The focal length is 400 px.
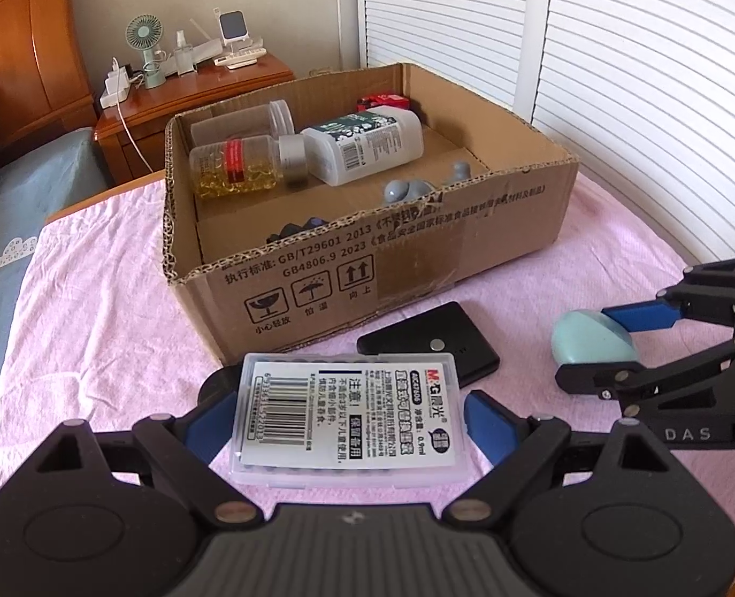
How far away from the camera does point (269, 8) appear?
970 millimetres

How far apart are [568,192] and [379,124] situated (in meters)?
0.15

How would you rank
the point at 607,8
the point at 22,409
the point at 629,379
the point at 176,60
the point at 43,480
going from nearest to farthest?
the point at 43,480 < the point at 629,379 < the point at 22,409 < the point at 607,8 < the point at 176,60

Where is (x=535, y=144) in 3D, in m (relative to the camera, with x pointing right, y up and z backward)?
(0.123, 0.112, -0.257)

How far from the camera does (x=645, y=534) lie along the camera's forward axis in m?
0.04

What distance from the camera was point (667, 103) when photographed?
362 mm

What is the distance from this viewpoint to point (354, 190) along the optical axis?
0.993 ft

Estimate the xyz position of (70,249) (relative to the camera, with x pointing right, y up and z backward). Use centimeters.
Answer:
(-28.6, 4.8, -30.5)

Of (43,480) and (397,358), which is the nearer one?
(43,480)

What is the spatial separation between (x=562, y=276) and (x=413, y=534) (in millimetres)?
255

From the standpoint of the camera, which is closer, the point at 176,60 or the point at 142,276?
the point at 142,276

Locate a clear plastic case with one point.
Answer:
[350,417]

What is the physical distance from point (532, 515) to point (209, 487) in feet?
0.19

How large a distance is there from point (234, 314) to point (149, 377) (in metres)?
0.09

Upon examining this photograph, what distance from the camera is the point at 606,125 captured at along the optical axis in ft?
1.56

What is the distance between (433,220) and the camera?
20.4 centimetres

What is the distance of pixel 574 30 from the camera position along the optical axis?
442 millimetres

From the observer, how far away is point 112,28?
2.506 ft
